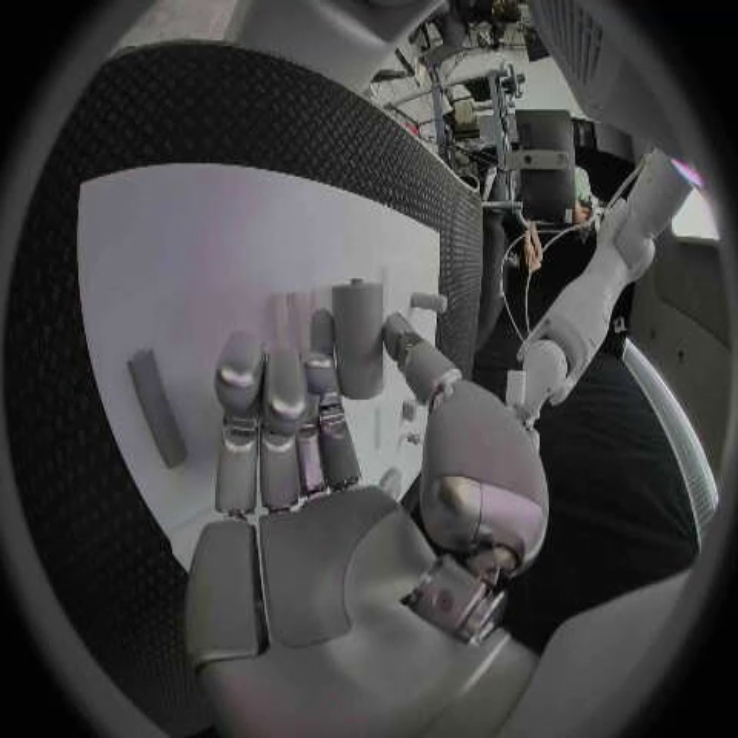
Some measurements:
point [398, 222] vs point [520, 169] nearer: point [398, 222]
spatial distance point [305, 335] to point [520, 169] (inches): 55
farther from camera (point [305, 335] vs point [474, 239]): point [474, 239]
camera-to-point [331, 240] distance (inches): 6
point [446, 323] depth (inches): 15
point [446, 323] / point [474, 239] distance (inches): 10
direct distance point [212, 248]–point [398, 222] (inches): 7
